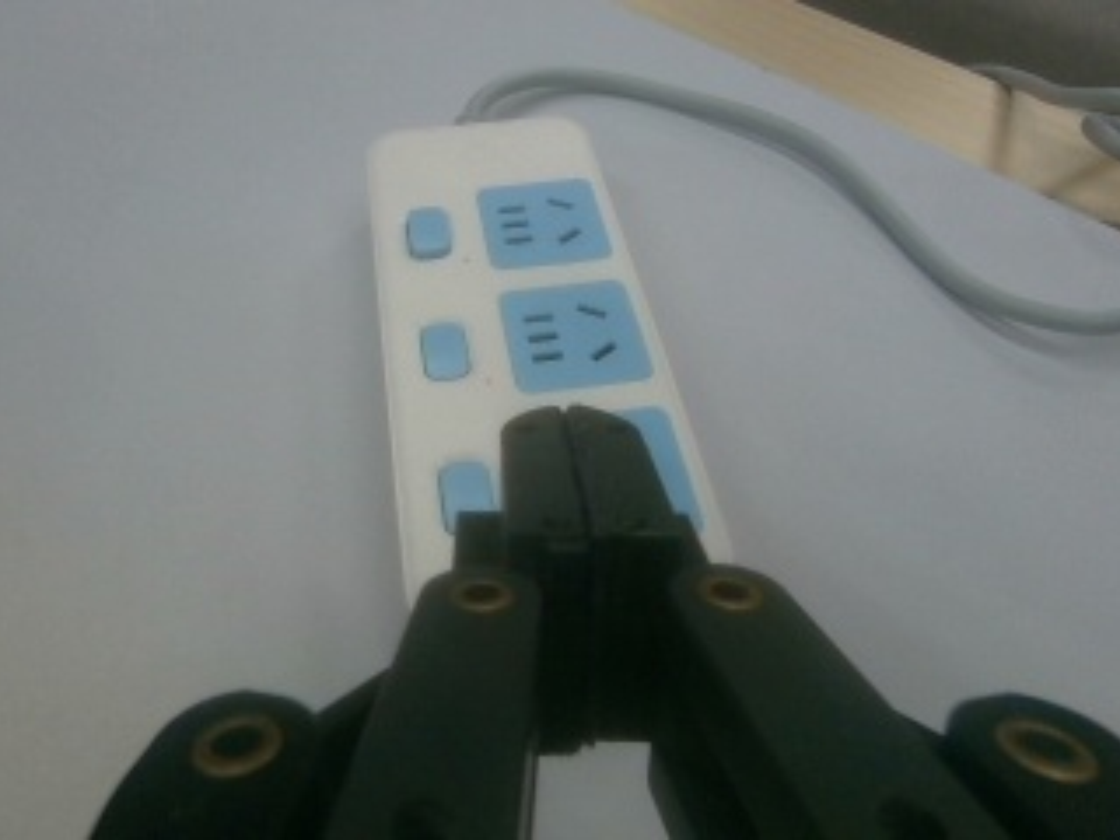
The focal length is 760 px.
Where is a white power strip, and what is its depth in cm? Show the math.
Pixel: (519, 330)
Edge pixels: (386, 368), (656, 335)
Apparent size = √((656 - 386)² + (368 - 335)²) = 272 px
True size ≈ 7.0 cm
Distance = focal length · true size / apparent size = 760 · 7.0 / 272 = 19.6 cm
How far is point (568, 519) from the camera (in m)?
0.087
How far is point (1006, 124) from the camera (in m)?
0.326
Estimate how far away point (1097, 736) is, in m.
0.057
